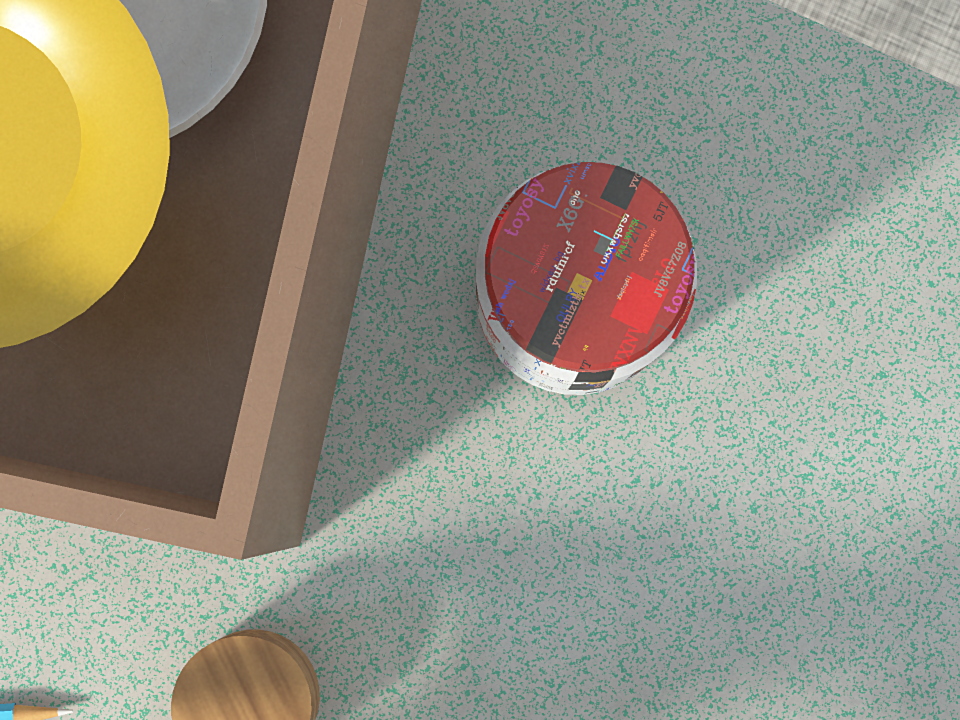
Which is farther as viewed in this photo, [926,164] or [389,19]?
[926,164]

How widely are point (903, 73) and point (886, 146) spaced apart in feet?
0.107

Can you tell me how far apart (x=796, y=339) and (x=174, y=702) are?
0.293 meters

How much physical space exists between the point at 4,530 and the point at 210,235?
0.489 ft

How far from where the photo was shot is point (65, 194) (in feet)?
1.876

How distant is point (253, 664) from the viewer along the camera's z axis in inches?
25.31

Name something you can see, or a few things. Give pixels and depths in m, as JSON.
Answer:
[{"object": "jar", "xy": [584, 277], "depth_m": 0.596}]

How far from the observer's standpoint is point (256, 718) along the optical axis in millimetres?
641

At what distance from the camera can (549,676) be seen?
676mm

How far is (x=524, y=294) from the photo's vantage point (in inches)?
23.43

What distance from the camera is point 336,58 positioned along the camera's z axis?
526 mm

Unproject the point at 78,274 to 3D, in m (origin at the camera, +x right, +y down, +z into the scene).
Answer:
(-0.138, -0.029, 0.566)

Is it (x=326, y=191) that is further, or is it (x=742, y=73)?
(x=742, y=73)

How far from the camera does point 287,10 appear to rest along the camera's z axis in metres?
0.698

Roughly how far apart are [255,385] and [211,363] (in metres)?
0.173

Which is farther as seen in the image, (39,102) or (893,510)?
(893,510)

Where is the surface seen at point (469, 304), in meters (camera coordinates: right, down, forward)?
(-0.004, -0.023, 0.690)

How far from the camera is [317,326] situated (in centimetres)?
58.0
